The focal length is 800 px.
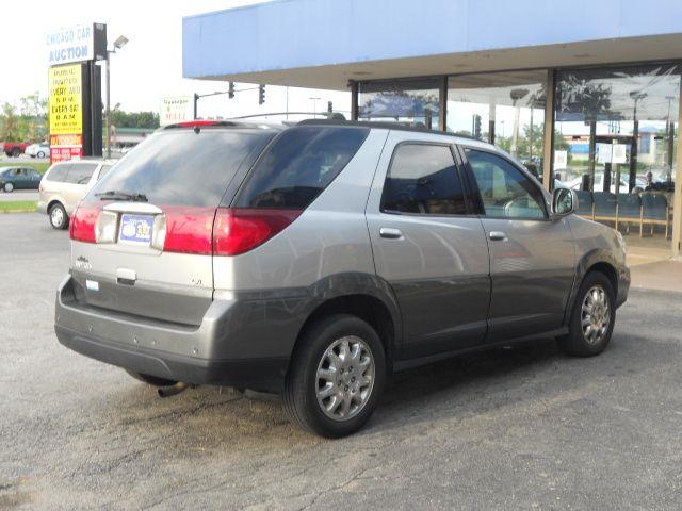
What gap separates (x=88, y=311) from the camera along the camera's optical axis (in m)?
4.69

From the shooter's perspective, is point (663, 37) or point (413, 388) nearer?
point (413, 388)

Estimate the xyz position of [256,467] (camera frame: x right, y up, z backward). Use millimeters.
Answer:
(-440, -1105, -4156)

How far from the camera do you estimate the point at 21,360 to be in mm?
6309

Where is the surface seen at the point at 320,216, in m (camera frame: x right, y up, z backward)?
(-0.12, 0.22, -4.45)

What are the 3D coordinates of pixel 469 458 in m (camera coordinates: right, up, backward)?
(0.69, -1.09, -4.30)

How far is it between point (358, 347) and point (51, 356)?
307cm

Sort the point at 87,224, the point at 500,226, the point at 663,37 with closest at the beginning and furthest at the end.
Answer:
the point at 87,224 → the point at 500,226 → the point at 663,37

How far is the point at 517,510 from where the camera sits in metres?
3.68

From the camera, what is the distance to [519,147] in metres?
15.9

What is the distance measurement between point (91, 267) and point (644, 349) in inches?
185

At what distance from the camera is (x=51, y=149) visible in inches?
980

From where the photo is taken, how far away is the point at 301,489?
3885 millimetres

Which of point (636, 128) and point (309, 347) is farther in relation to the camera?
point (636, 128)

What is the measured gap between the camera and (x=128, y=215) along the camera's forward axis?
4.55 m

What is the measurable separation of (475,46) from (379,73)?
412 cm

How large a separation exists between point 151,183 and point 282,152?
2.62 ft

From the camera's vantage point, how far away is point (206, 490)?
387 centimetres

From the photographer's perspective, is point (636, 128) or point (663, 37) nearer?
point (663, 37)

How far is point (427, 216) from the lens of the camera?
511cm

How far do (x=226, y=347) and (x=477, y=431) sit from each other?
5.39 feet

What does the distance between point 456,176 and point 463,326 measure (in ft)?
3.33

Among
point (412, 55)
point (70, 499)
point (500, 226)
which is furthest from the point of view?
point (412, 55)
